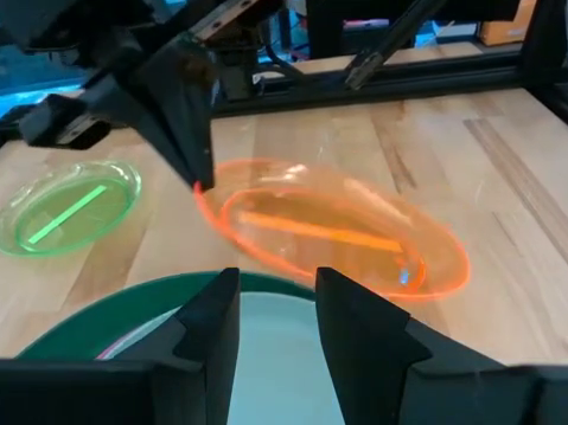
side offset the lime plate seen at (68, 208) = 199 mm to the left
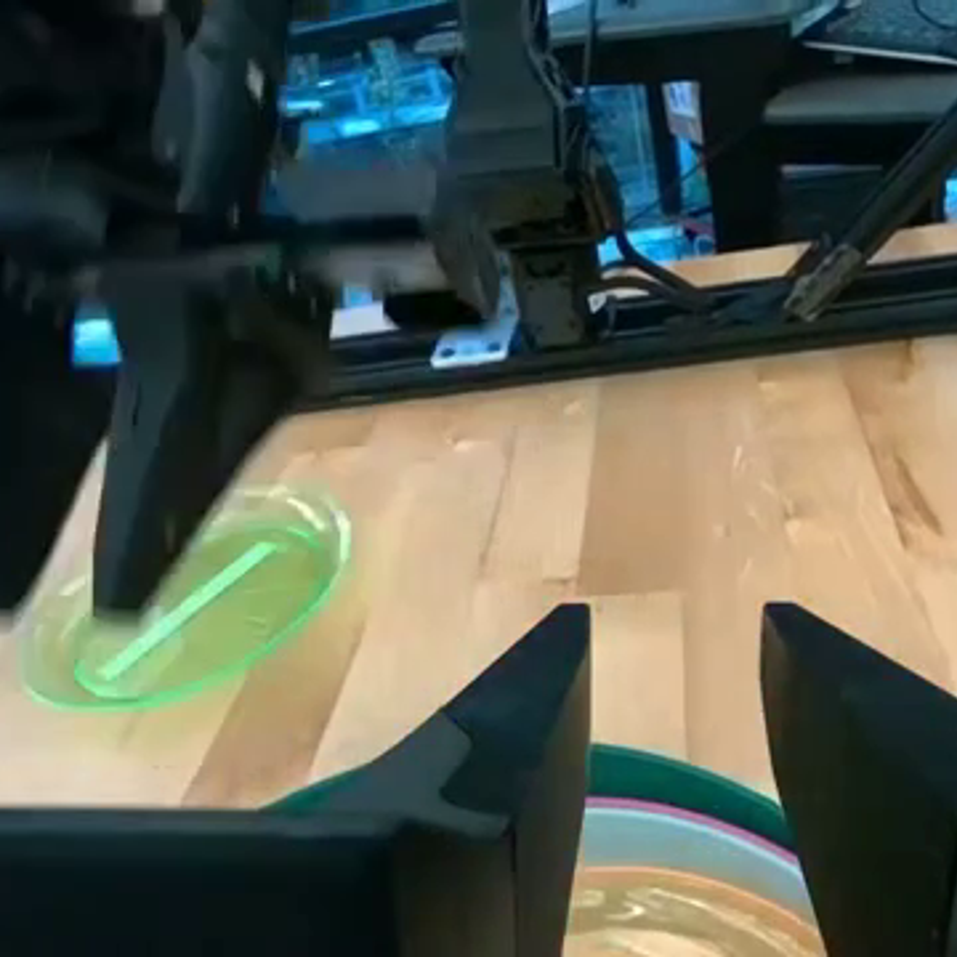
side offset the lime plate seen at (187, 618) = 207 mm to the left
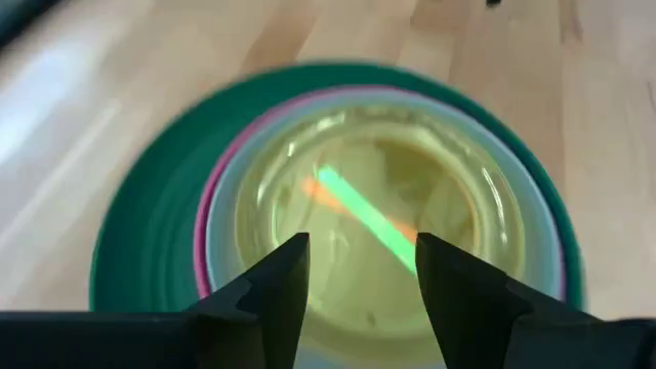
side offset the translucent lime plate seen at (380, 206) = 22 mm to the right
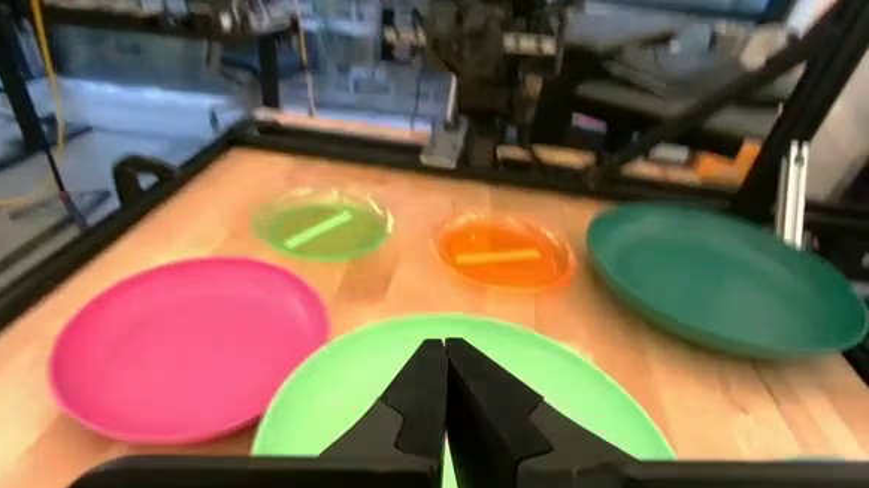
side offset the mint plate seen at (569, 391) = 118 mm to the right
